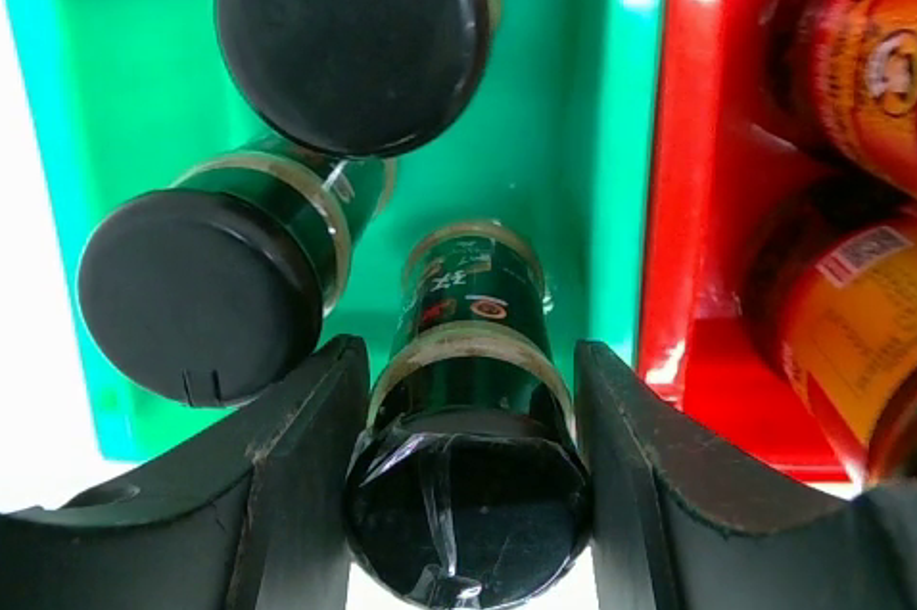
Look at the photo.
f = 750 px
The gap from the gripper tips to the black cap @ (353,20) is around 7 cm.
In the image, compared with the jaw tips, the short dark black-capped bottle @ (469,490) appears lower.
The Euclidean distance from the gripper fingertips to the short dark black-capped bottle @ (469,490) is 4 cm.
